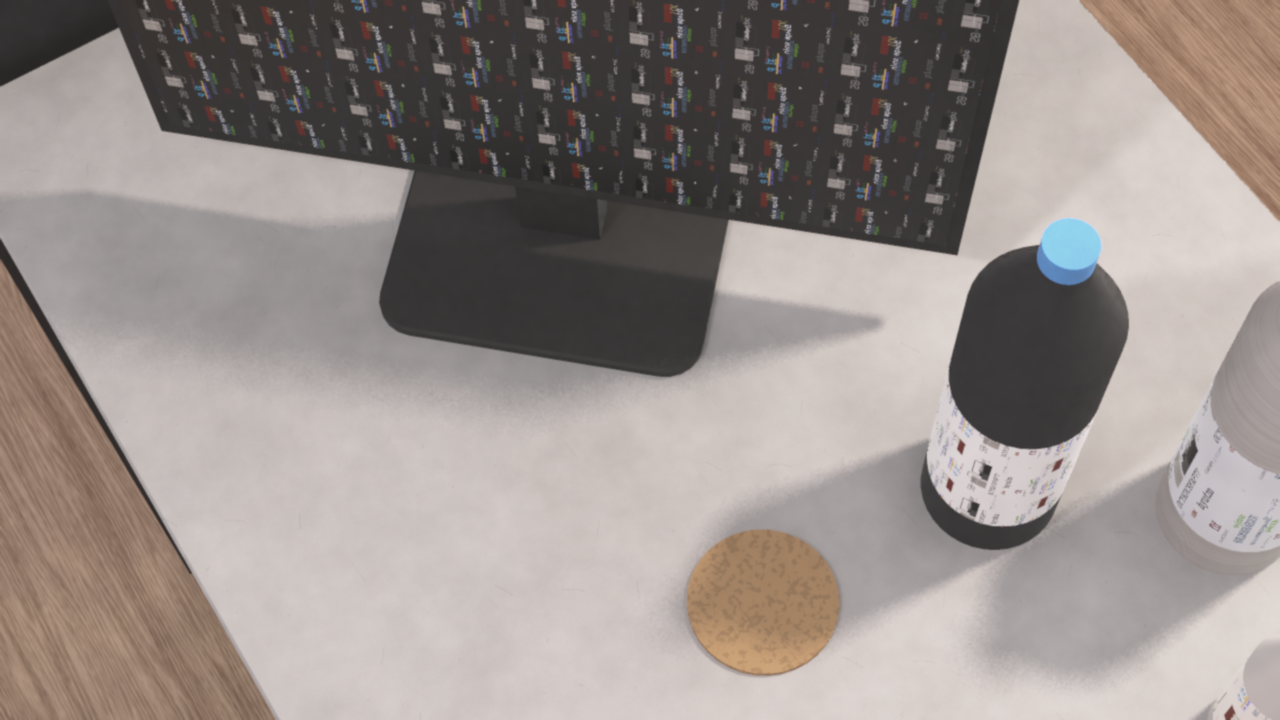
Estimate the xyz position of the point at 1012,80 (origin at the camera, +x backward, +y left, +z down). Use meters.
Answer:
(-1.457, -0.264, -0.198)

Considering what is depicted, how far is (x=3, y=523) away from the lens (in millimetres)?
2331

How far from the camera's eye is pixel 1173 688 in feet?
4.122

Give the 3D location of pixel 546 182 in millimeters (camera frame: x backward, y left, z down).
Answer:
(-1320, 60, -114)

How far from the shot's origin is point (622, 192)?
131.3cm

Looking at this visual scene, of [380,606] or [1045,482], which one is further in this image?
[380,606]

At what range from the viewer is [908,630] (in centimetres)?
127.6

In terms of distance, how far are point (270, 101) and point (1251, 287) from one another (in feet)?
2.158

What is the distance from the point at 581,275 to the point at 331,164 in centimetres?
20.1

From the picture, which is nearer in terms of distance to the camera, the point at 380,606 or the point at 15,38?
the point at 380,606

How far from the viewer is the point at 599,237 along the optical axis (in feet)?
4.564

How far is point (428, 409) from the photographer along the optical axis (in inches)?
53.16

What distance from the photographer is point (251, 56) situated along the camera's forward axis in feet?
4.113

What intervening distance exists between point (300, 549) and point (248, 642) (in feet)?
0.222

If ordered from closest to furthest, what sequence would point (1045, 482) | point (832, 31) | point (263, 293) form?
1. point (832, 31)
2. point (1045, 482)
3. point (263, 293)

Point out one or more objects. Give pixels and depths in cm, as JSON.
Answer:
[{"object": "coaster", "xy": [763, 602], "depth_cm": 128.2}, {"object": "bottle", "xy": [1023, 388], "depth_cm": 109.6}]

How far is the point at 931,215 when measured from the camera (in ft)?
4.155

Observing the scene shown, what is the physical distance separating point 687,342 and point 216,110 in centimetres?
33.9
